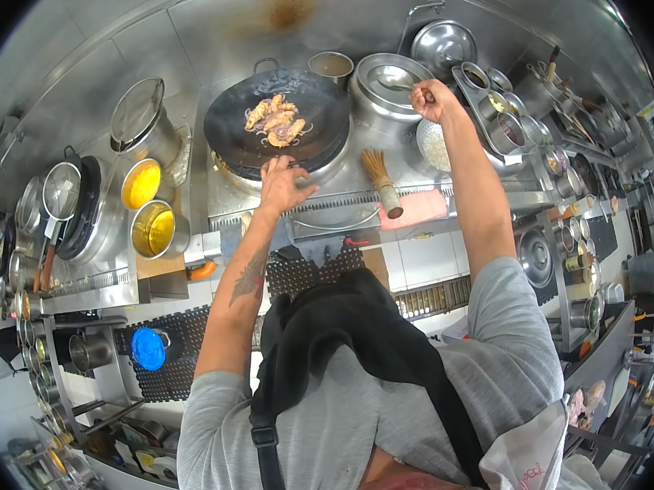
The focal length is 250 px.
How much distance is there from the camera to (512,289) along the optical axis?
0.781 ft

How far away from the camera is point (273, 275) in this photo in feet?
4.776

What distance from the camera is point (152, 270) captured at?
67.4 centimetres

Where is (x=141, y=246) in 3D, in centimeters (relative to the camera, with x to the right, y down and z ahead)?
(-57.5, -0.2, 62.3)

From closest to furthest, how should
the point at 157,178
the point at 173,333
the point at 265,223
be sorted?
the point at 265,223, the point at 157,178, the point at 173,333

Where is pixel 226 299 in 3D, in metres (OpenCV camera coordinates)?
(-0.163, 0.087, 0.378)

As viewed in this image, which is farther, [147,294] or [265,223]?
[147,294]

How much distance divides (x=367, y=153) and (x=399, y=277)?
92.8cm

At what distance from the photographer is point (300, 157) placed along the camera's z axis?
775 millimetres

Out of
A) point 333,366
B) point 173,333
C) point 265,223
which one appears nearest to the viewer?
point 333,366

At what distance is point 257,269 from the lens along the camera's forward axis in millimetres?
427

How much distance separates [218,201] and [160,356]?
1.004 m

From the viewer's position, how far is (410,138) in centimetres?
89.1

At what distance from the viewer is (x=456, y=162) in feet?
1.236

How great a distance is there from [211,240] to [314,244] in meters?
0.316

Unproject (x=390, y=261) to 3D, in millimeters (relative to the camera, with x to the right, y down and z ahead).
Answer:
(393, 102, 1518)

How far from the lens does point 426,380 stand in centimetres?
21.7

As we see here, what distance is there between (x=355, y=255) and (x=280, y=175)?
1053 millimetres

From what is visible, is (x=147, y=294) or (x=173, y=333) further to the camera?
(x=173, y=333)

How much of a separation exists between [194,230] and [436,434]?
0.817 m

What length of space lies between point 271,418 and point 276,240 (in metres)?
0.559

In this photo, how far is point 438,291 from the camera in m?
1.511

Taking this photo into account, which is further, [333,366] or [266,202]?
[266,202]
